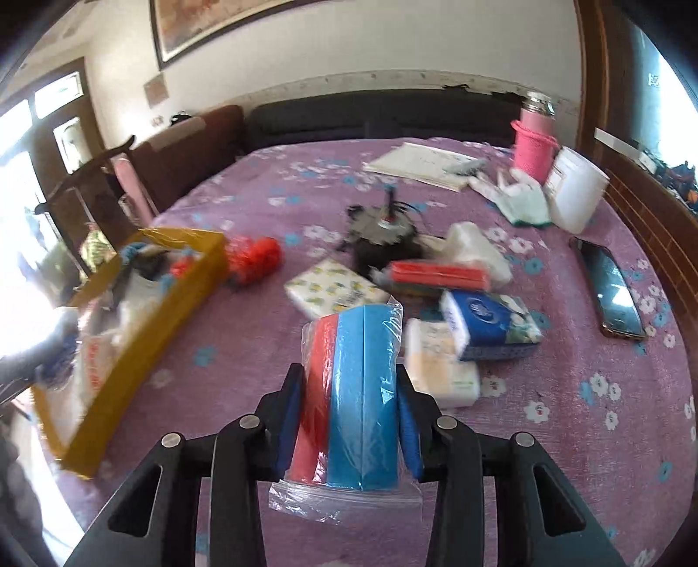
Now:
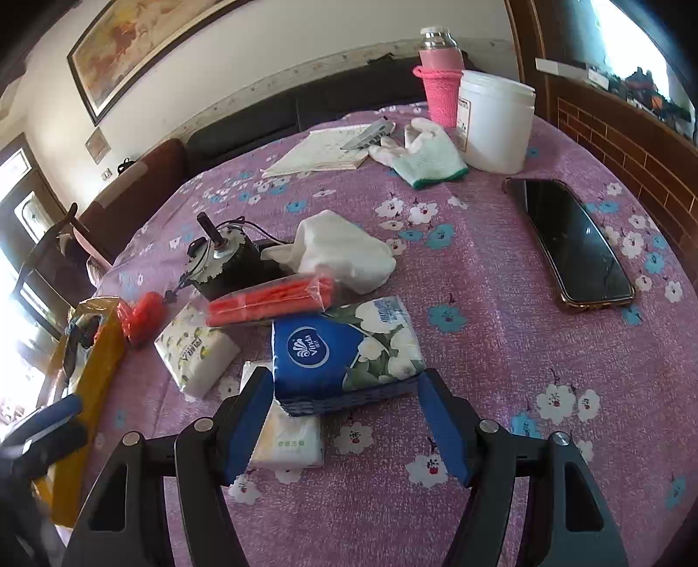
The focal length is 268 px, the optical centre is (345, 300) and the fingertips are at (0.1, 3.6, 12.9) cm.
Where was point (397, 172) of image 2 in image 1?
[498, 207]
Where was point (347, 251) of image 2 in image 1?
[491, 257]
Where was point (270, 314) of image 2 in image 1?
[454, 284]
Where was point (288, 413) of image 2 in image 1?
[459, 358]
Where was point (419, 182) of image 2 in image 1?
[517, 221]
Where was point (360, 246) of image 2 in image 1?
[498, 256]
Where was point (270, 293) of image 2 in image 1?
[452, 270]
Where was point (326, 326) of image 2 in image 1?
[486, 301]
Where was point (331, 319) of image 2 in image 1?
[489, 297]
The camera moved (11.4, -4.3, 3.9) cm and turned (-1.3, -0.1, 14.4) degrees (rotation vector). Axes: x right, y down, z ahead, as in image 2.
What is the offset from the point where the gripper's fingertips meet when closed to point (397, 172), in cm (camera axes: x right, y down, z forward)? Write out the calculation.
Same point in image 1: (498, 207)
Lens distortion: too large to triangulate
Estimated depth ≈ 26.2 cm
Right of the camera ≈ 5.6 cm
Down from the camera ≈ -13.9 cm
From the fingertips = (right, down, depth) − fingertips = (5.6, -13.9, 26.2) − (0.1, 3.6, 12.9) = (5.5, -17.5, 13.3) cm
Between the fingers? no
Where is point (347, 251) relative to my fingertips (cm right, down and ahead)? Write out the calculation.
Same point in image 1: (491, 257)
Lens distortion: too large to triangulate
Estimated depth ≈ 17.1 cm
Right of the camera = (x − centre x) × depth ÷ focal length = (347 − 345) × 17.1 ÷ 268 = 0.1 cm
Down from the camera = (y − centre y) × depth ÷ focal length = (251 − 300) × 17.1 ÷ 268 = -3.1 cm
From the fingertips = (right, down, depth) − fingertips = (0.1, -3.1, 17.1) − (0.1, 3.6, 12.9) = (0.0, -6.7, 4.2) cm
Between the fingers? no
